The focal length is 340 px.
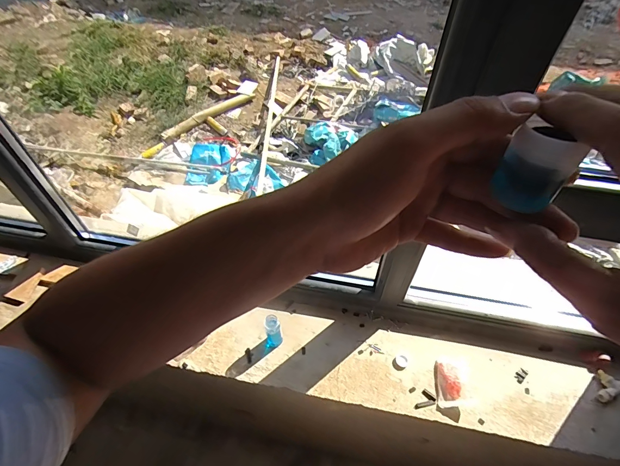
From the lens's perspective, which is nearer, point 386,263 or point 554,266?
point 554,266

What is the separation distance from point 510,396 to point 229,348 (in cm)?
63.9

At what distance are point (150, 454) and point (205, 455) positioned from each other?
221 millimetres

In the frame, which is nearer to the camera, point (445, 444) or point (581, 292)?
point (581, 292)

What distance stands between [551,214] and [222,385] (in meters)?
1.473

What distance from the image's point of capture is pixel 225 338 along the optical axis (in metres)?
0.837

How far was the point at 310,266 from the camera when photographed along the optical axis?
0.206 m

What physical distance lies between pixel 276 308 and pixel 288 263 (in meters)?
0.689

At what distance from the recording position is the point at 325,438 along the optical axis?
4.425ft

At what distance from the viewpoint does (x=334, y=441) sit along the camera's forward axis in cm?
134.1

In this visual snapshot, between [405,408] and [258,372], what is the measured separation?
0.332 meters

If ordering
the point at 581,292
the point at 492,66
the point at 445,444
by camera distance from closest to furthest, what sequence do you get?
the point at 581,292
the point at 492,66
the point at 445,444

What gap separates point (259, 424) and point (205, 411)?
224mm

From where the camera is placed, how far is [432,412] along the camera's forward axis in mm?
729

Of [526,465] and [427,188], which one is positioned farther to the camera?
[526,465]

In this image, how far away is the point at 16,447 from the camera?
19.3cm

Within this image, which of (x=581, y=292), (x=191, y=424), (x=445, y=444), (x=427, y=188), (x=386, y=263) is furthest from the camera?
(x=191, y=424)

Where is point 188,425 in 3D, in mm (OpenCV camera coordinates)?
(-492, 777, 1387)

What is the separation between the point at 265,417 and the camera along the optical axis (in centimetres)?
139.1

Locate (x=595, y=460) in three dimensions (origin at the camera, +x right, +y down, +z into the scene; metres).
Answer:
(0.845, 0.672, 1.015)

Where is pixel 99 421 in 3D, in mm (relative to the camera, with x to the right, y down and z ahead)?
(-853, 761, 1389)

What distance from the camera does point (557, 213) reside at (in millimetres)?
179

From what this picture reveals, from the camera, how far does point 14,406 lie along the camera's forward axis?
20.4 cm
